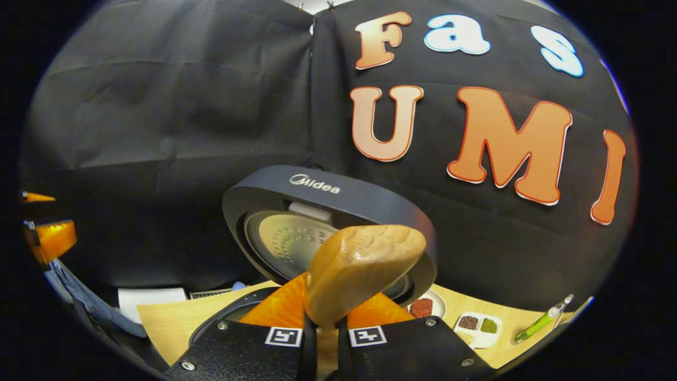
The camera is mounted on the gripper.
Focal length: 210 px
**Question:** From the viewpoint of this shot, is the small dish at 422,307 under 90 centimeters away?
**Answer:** yes

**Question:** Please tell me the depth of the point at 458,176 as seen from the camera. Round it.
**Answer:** 54 centimeters

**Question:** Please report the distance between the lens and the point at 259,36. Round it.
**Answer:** 72 centimeters

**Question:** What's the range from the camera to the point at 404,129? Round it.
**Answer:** 62 centimeters

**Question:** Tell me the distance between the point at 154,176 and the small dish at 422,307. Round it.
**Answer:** 108 centimeters

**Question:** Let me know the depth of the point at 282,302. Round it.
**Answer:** 10 centimeters

